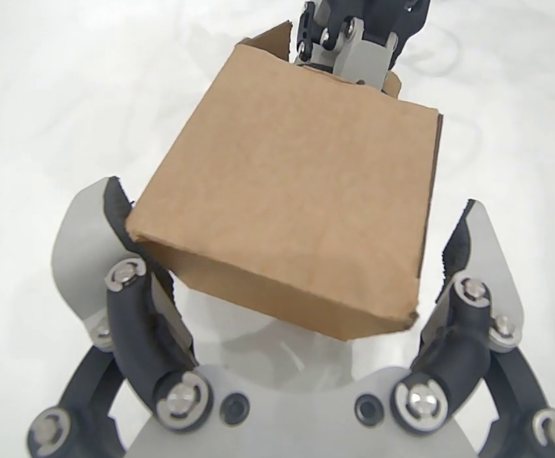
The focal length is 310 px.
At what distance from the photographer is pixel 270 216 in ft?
0.281

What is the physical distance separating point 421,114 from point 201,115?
0.250ft

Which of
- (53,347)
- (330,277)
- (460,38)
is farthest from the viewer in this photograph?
(460,38)

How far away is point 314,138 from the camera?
9.7 cm

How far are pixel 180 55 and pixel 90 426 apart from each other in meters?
0.219

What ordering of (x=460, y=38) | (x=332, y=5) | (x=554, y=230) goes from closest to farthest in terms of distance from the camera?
(x=332, y=5) < (x=554, y=230) < (x=460, y=38)

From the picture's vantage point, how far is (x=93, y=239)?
85 millimetres

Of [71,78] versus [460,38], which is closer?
[71,78]

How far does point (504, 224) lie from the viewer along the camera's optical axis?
180 mm

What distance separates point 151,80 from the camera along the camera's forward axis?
8.07 inches

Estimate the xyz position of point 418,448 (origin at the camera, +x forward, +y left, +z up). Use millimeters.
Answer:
(55, -25, -38)

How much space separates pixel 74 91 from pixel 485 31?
0.340m

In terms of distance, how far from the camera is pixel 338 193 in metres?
0.091

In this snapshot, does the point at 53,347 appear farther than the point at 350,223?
Yes

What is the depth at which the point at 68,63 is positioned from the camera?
20.7 centimetres

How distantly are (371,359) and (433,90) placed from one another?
0.192m

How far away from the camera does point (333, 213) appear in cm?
8.8

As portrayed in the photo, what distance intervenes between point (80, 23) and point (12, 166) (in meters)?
0.126

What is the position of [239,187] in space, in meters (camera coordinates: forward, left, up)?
(0.088, 0.011, 0.012)

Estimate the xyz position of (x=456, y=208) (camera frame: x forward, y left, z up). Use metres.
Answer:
(0.182, -0.110, 0.012)

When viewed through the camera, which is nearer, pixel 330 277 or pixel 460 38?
pixel 330 277

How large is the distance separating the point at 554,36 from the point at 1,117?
46.6 centimetres

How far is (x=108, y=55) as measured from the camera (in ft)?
0.693
